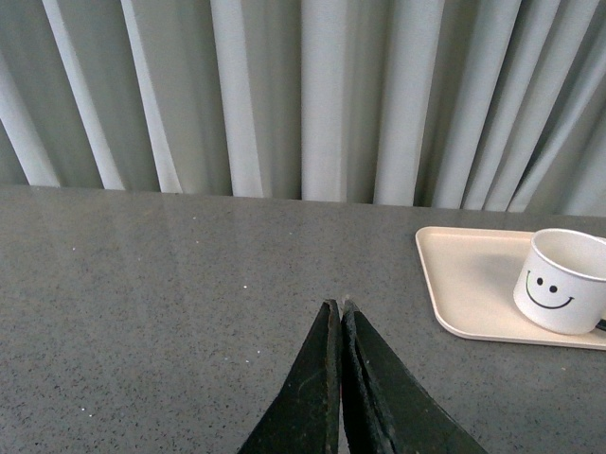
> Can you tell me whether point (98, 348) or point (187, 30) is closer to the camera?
point (98, 348)
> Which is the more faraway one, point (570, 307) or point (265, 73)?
point (265, 73)
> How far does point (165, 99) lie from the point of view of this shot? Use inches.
23.0
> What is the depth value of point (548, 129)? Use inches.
22.7
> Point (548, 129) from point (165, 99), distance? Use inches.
23.4
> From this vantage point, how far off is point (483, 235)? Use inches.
22.9
